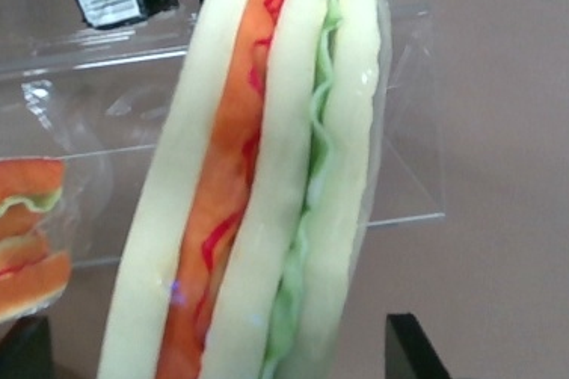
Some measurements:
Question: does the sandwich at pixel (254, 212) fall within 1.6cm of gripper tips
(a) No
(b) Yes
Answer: a

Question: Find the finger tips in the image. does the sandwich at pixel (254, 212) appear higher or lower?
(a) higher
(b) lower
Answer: a

